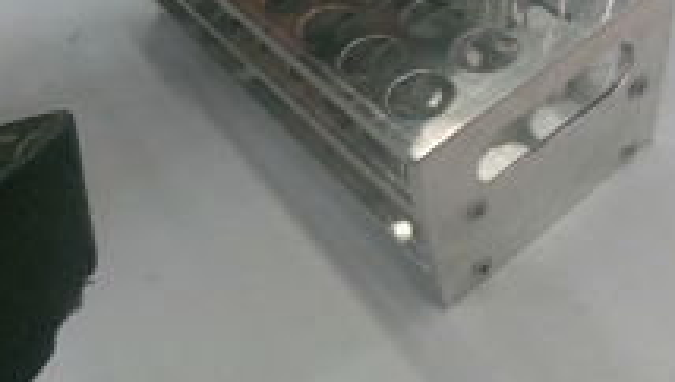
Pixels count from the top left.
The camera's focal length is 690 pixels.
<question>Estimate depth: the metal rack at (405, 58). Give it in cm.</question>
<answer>19.3 cm</answer>
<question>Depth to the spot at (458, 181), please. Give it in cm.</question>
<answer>18.5 cm</answer>
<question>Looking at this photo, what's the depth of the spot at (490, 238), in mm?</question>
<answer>213 mm</answer>
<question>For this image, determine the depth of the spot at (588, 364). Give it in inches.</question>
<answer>7.9 in</answer>
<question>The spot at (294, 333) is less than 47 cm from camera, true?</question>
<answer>yes</answer>
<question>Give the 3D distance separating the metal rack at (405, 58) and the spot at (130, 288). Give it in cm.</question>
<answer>13.6 cm</answer>
